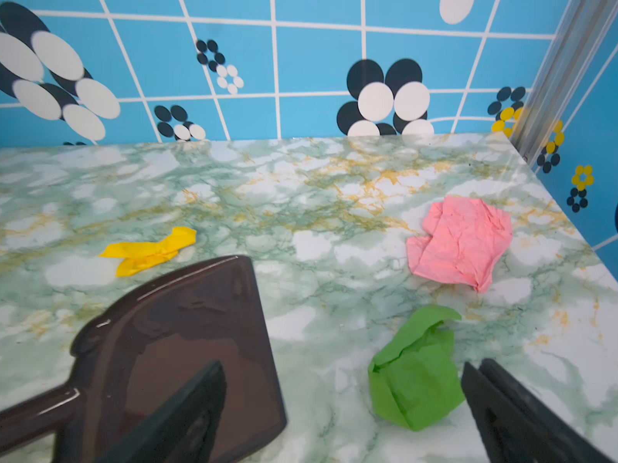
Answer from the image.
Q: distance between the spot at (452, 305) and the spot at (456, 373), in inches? That's roughly 2.6 in.
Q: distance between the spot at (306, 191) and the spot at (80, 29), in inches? That's roughly 14.0 in.
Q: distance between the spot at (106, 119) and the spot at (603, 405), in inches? That's roughly 26.9 in.
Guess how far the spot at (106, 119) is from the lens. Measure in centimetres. It's about 47.1 cm away.
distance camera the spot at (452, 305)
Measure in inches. 9.0 in from the camera.
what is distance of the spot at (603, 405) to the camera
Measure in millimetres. 162 mm or so.
